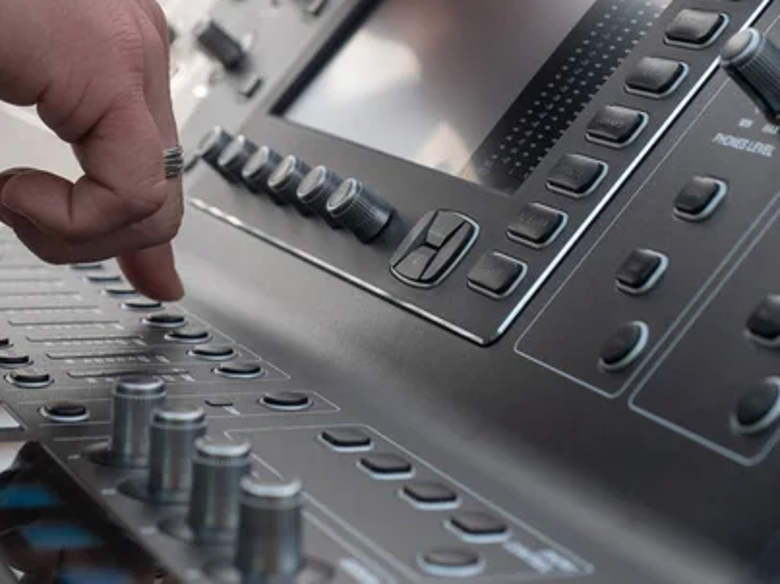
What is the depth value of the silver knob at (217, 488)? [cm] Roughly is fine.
Roughly 44 cm.
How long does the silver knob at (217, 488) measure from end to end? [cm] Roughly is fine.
Roughly 2 cm.
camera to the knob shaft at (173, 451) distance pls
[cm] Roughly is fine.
Roughly 46 cm.
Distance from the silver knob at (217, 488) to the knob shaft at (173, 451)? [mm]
Roughly 22 mm.
